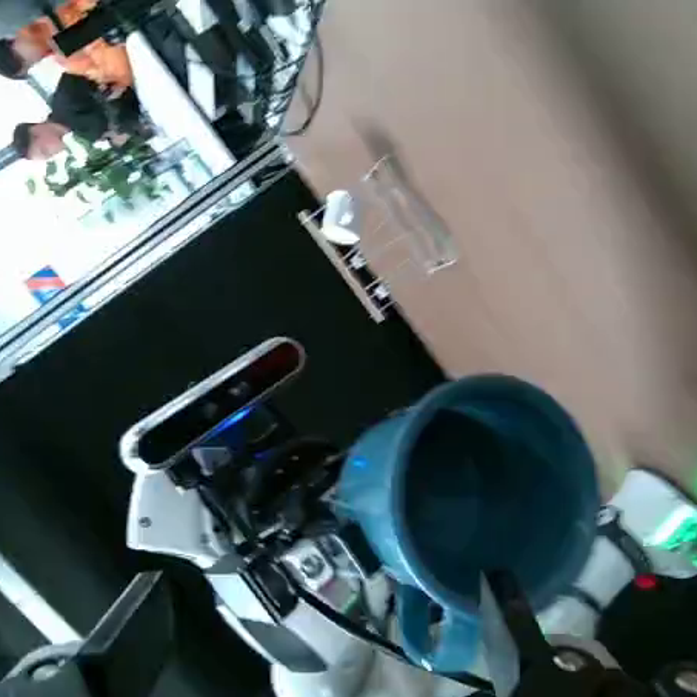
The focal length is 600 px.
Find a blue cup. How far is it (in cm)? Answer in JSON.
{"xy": [468, 485], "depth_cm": 23.5}
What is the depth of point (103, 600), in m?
1.45
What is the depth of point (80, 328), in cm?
145.8
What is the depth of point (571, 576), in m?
0.20
